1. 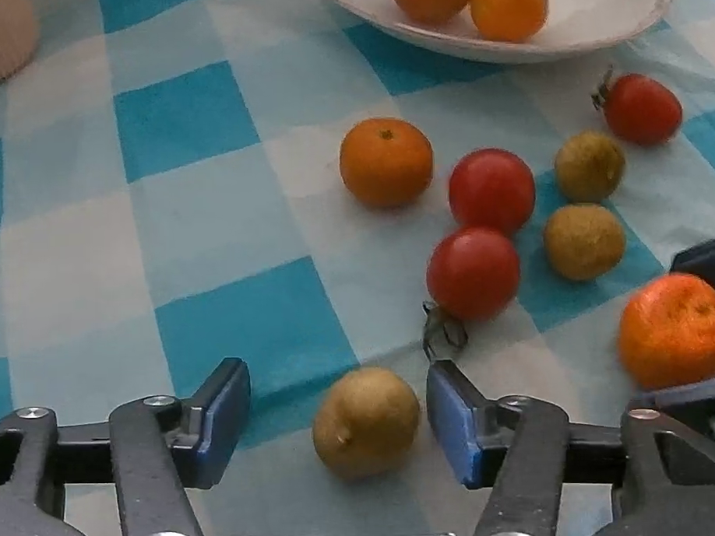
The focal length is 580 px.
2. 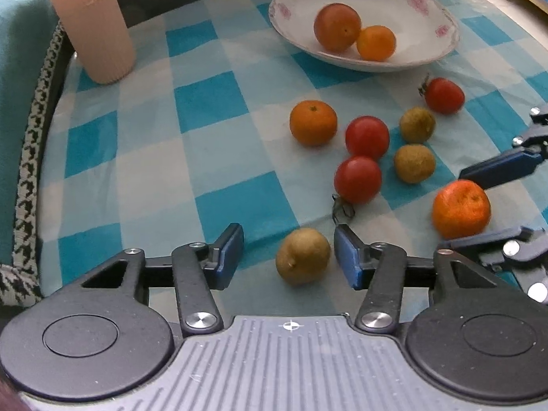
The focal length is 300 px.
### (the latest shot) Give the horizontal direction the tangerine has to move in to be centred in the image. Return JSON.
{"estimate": "left"}

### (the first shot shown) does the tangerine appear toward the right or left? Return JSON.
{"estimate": "right"}

